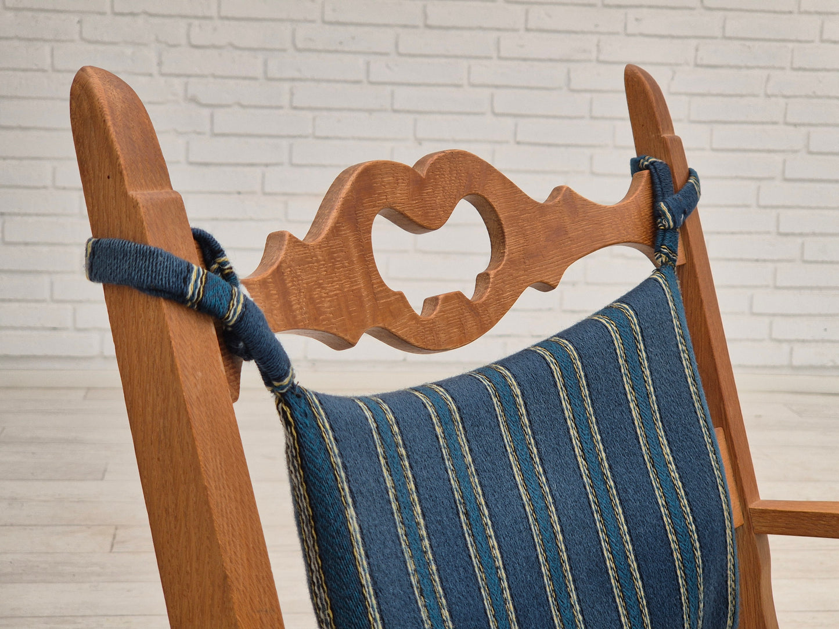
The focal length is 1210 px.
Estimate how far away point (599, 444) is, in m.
1.26
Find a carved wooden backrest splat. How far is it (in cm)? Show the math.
Location: (421, 205)
Edge pixels: (247, 285), (650, 208)
Span in the image = √((650 - 247)² + (285 - 208)²) = 410 px
Real span ≈ 40.0 cm
Distance from the camera = focal length · real span / span in the image = 1210 · 40.0 / 410 = 118.0 cm
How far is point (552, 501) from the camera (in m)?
1.20
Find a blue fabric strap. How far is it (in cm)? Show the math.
Location: (196, 295)
Edge pixels: (90, 238), (292, 369)
Span in the image = √((292 - 90)² + (369 - 238)²) = 241 px
Real span ≈ 18.9 cm
Distance from the camera = focal length · real span / span in the image = 1210 · 18.9 / 241 = 94.9 cm
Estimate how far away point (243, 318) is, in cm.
97.7
